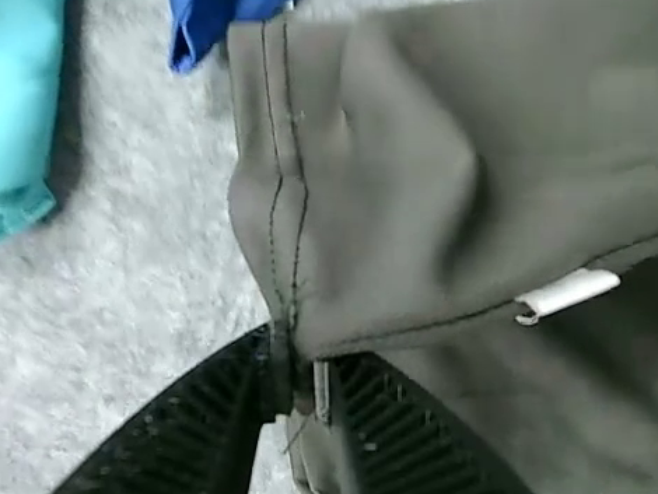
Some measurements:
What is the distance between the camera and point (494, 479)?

Point (494, 479) sits about 0.088 meters away.

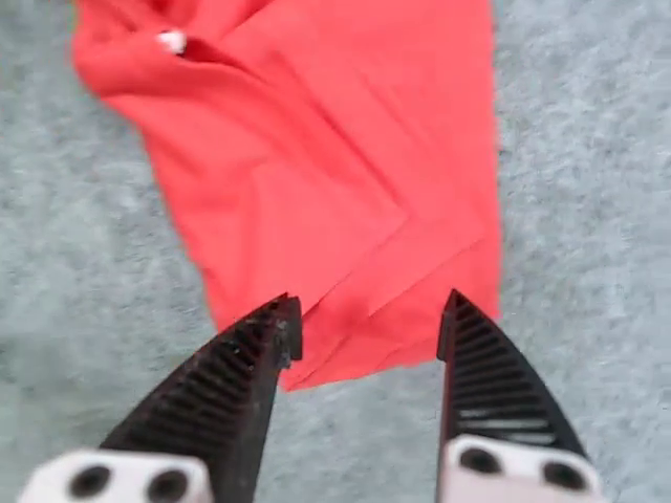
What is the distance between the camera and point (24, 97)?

Point (24, 97) sits about 0.171 meters away.

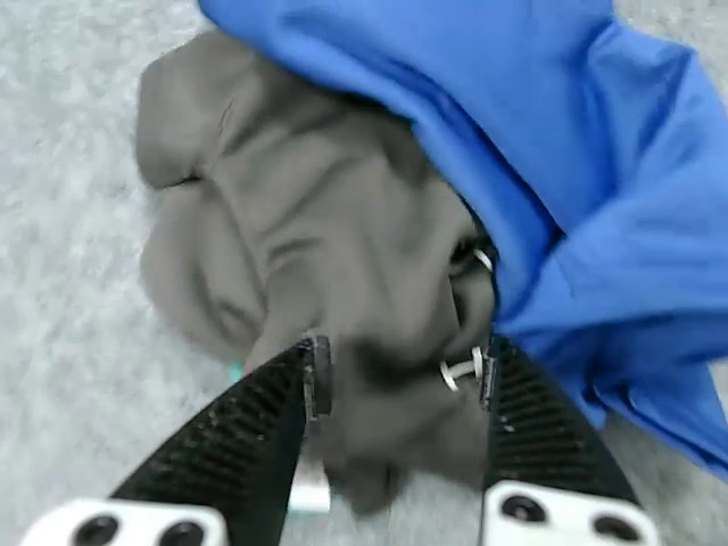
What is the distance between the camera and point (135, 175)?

Point (135, 175) sits about 0.207 meters away.

